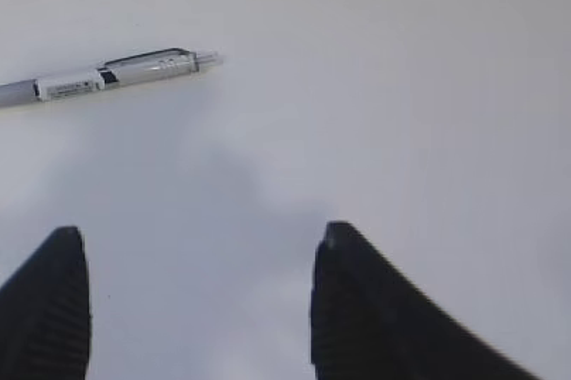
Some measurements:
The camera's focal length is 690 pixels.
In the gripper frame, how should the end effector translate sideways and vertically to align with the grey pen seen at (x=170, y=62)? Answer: Shift 1.0 cm to the left and 5.8 cm down.
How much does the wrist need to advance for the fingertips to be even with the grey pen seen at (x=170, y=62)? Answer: Around 23.5 cm forward.
